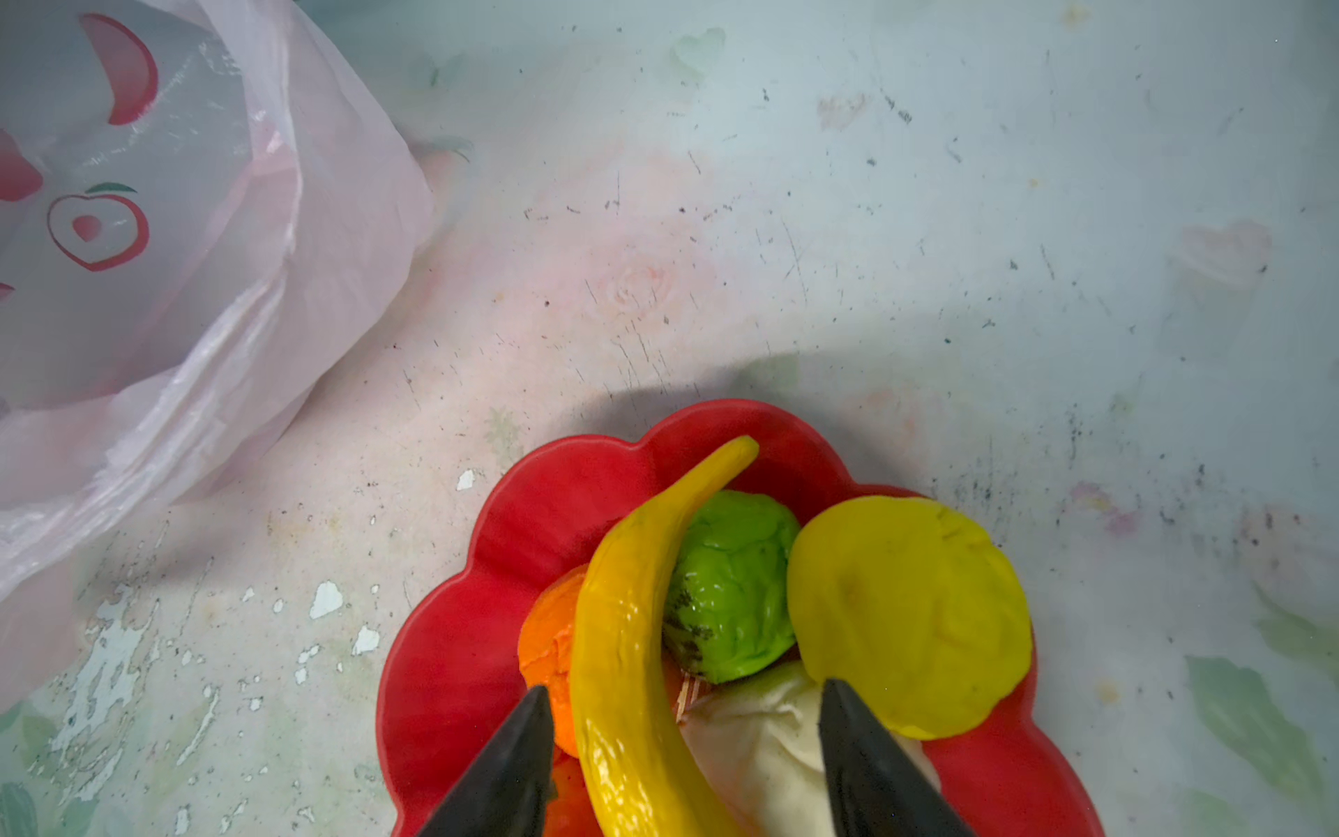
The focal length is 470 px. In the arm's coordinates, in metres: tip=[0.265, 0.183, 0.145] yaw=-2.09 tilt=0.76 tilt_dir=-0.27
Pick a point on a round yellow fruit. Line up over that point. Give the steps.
Round yellow fruit: pixel (904, 609)
Where the gripper would land: (721, 652)
Offset right in the picture ~ 0.052 m
Offset up in the picture ~ 0.016 m
Picture right, in the arm's axes = (cos(yaw), sin(yaw)) = (cos(-2.09), sin(-2.09)) = (-0.496, -0.868)
Picture up, in the arm's axes = (-sin(yaw), cos(yaw)) = (0.868, -0.496)
Move = offset right * picture right + offset up * picture up = 0.052 * (-0.496, -0.868) + 0.016 * (0.868, -0.496) = (-0.012, -0.053) m
Target = tip + move = (0.265, 0.183) + (-0.012, -0.053) = (0.253, 0.130) m
Distance to move = sqrt((-0.012)**2 + (-0.053)**2) = 0.054 m
Lined up already (within 0.02 m)? 0.054 >= 0.02, so no
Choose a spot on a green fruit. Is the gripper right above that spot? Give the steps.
Green fruit: pixel (732, 586)
Where the gripper would land: (721, 652)
Offset right in the picture ~ 0.005 m
Offset up in the picture ~ 0.020 m
Picture right, in the arm's axes = (cos(yaw), sin(yaw)) = (cos(-2.09), sin(-2.09)) = (-0.496, -0.868)
Picture up, in the arm's axes = (-sin(yaw), cos(yaw)) = (0.868, -0.496)
Move = offset right * picture right + offset up * picture up = 0.005 * (-0.496, -0.868) + 0.020 * (0.868, -0.496) = (0.015, -0.014) m
Target = tip + move = (0.265, 0.183) + (0.015, -0.014) = (0.280, 0.169) m
Distance to move = sqrt(0.015**2 + (-0.014)**2) = 0.021 m
Lined up (within 0.02 m)? 0.021 >= 0.02, so no
